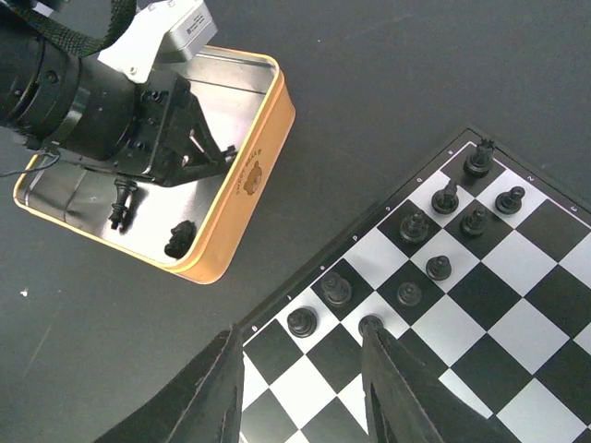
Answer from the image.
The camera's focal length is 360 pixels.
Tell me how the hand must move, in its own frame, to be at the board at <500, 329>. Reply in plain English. The hand-frame displacement from the fingertips to the board at <500, 329> is 12.1 cm right, 8.1 cm down and 9.7 cm forward.
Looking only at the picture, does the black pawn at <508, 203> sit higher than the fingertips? Yes.
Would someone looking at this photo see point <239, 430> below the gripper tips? Yes.
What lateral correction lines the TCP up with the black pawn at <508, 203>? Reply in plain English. With respect to the gripper tips, the lateral displacement of the black pawn at <508, 203> is 13.6 cm right.
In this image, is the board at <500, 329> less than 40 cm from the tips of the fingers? yes
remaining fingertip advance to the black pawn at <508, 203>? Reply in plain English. The approach-axis offset between the TCP and the black pawn at <508, 203> is 14.7 cm.
